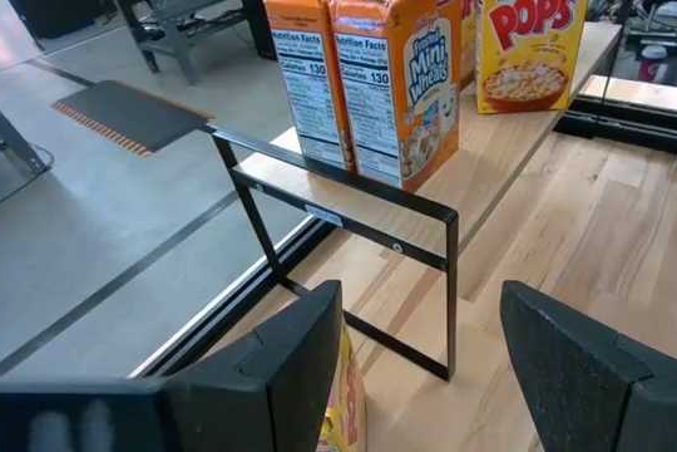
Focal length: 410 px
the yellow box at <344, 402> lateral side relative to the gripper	left
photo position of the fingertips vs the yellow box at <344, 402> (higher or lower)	higher
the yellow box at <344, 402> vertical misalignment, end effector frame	5 inches down
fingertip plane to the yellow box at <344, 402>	3 inches
